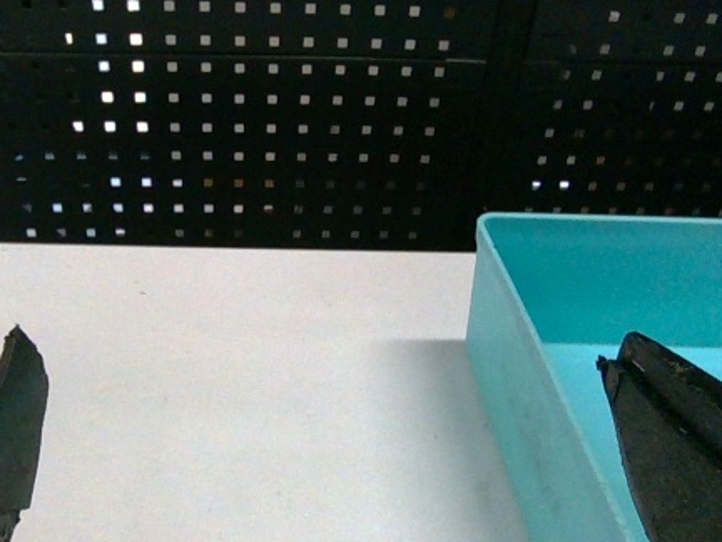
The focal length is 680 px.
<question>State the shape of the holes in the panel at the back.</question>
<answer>Square</answer>
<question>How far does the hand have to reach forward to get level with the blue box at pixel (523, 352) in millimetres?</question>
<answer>185 mm.</answer>
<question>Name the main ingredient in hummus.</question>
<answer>Chickpeas</answer>
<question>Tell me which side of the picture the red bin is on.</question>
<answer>The bin is light blue, not red; it's on the right.</answer>
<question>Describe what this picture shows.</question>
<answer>A light blue open container sits on a white surface in front of a black perforated panel, with dark gripper fingers at the left and right edges.</answer>
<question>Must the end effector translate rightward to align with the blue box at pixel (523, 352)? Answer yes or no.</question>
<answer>Yes.</answer>
